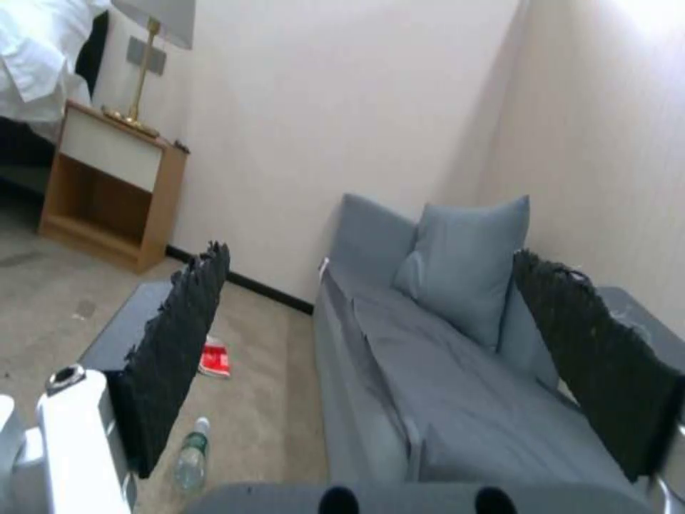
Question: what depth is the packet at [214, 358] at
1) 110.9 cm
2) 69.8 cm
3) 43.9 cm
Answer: 1

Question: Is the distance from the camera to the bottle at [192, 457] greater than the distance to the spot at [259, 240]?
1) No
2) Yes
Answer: 1

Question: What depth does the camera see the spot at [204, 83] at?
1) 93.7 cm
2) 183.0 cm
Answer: 2

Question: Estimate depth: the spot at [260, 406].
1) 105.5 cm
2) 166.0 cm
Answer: 1

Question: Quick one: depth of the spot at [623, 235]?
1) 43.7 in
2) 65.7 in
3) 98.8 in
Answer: 1

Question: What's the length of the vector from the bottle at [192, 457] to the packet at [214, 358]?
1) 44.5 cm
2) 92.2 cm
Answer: 1

